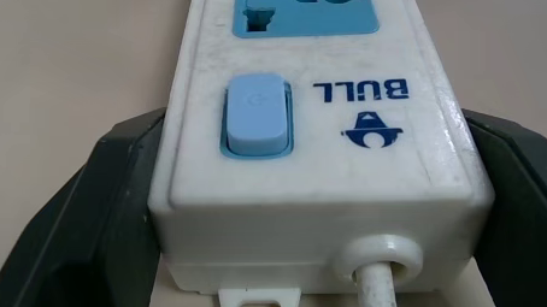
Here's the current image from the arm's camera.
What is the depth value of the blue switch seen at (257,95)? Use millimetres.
Around 87 millimetres.
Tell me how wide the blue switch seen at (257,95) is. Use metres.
Just about 0.011 metres.
